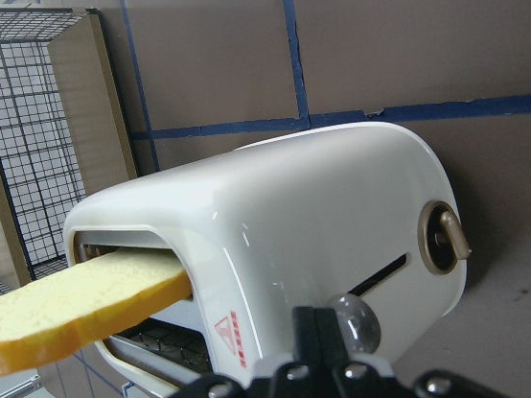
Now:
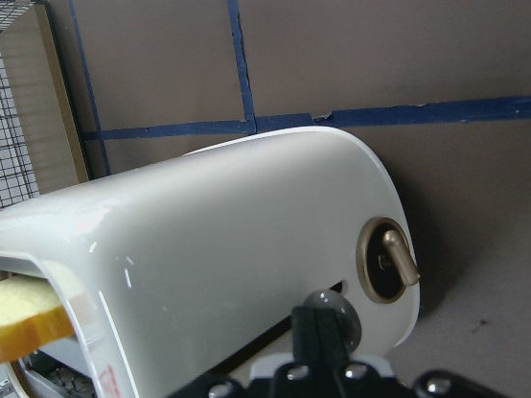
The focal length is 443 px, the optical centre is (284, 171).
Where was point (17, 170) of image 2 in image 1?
[65, 169]
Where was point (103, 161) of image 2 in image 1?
[152, 159]
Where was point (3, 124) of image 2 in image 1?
[52, 126]
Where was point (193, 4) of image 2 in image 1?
[250, 13]
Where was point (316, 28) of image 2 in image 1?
[370, 34]
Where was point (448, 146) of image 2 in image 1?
[493, 136]
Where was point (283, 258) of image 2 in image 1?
[362, 228]
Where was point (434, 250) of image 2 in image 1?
[479, 229]
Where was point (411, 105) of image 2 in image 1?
[459, 102]
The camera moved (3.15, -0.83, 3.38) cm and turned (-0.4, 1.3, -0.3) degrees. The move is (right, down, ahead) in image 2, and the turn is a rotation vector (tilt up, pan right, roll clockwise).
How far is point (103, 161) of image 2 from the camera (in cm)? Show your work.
Match in image 1: (152, 159)
Lens distortion: small
Corrected for the turn = (152, 159) rotated by (0.4, -1.3, 0.3) degrees = (141, 155)
Shift in x = 141 - 103 = 38 px
Pixels from centre = 141 - 284 = -143 px
Depth = (focal length * move right - pixels from centre * move ahead) / shift = (443 * 3.15 - (-143) * 3.38) / 38 = (1395.45 - (-483.34)) / 38 = 1878.79 / 38 = 49.4 cm
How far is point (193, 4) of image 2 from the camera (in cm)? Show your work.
Match in image 1: (250, 13)
Lens distortion: small
Corrected for the turn = (250, 13) rotated by (0.4, -1.3, 0.3) degrees = (241, 9)
Shift in x = 241 - 193 = 48 px
Pixels from centre = 241 - 284 = -43 px
Depth = (focal length * move right - pixels from centre * move ahead) / shift = (443 * 3.15 - (-43) * 3.38) / 48 = (1395.45 - (-145.34)) / 48 = 1540.79 / 48 = 32.1 cm
